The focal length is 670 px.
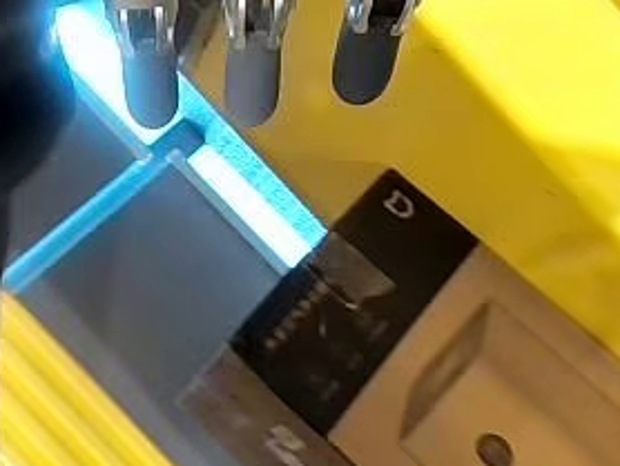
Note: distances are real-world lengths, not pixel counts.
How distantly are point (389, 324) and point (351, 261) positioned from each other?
2.73 inches

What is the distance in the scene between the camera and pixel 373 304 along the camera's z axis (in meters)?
0.669

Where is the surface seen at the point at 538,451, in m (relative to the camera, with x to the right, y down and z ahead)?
(0.204, 0.199, 0.668)

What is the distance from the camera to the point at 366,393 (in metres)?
0.631

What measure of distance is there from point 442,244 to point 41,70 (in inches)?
26.71

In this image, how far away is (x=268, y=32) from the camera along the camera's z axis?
6.51 inches

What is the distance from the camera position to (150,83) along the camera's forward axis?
0.539 ft

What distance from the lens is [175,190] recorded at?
45.75 inches

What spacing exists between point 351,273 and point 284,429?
16.1 cm

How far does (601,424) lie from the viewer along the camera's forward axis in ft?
2.298

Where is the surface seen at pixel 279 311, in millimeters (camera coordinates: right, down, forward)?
(-30, 72, 638)

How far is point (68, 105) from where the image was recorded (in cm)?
6.2

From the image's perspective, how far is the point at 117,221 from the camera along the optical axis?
1.111m

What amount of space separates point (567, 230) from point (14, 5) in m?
0.708

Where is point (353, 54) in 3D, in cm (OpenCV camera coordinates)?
(1.0, -4.5, 17.2)

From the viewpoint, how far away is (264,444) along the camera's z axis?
687mm
